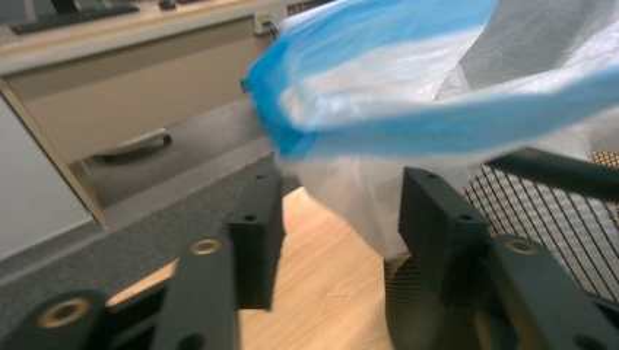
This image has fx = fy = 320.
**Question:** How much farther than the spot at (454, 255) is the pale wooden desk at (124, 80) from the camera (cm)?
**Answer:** 110.5

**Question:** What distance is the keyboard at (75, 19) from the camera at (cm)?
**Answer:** 120.3

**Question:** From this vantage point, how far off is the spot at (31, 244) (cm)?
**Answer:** 119.4

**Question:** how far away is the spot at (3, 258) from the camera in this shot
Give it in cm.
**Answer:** 115.9

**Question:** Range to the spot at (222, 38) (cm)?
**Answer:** 133.1

